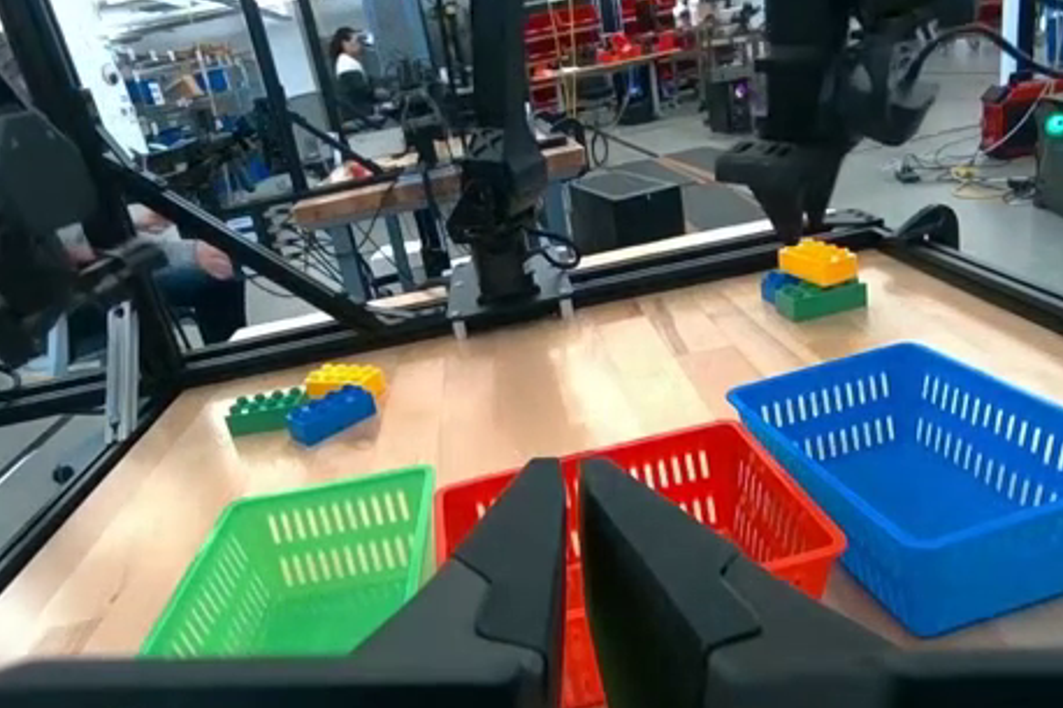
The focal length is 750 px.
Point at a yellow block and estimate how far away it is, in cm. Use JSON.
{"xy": [818, 261], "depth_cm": 59.9}
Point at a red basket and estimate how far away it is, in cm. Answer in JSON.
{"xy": [704, 463], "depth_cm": 37.3}
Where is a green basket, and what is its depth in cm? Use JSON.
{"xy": [307, 567], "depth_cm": 39.6}
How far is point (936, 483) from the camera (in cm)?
37.5
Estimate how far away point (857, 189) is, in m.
4.096
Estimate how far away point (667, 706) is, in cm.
7.1
